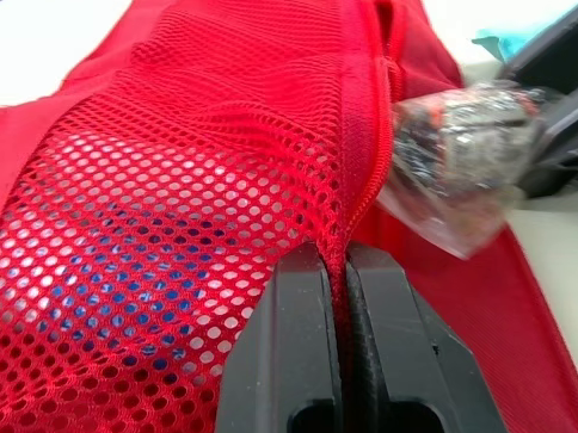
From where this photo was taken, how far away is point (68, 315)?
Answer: Depth: 100 millimetres.
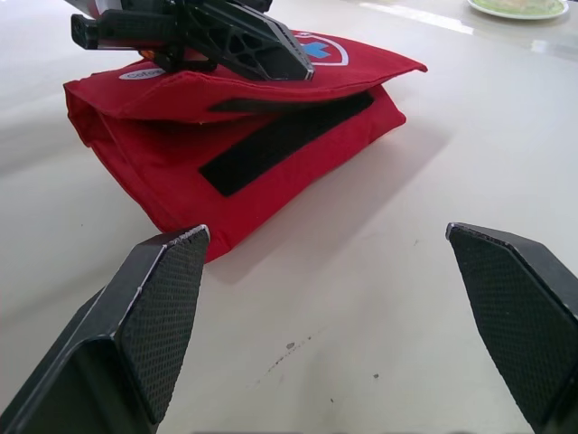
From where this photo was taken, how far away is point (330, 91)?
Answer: Depth: 177 millimetres.
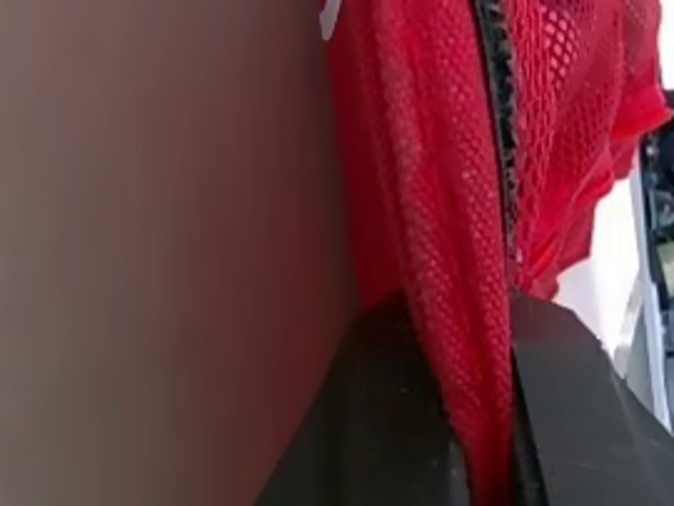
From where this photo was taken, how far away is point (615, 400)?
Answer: Depth: 68 millimetres.
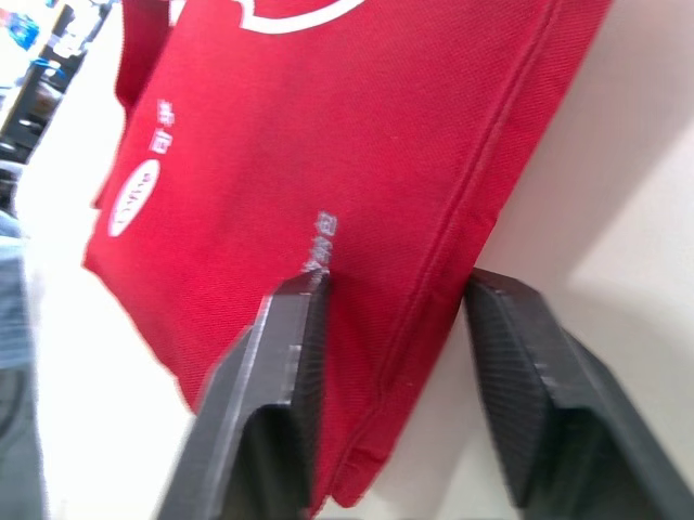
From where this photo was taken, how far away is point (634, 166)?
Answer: Depth: 88 millimetres.
